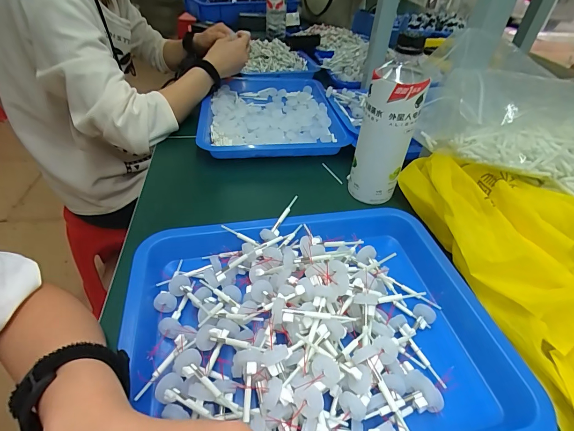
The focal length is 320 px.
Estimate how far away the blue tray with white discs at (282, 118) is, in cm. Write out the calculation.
Edge pixels: (195, 136), (350, 136)
Actual span ≈ 31.3 cm
Span in the image = 350 − 195 = 155 px
Depth = focal length × actual span / span in the image = 320 × 31.3 / 155 = 64.6 cm
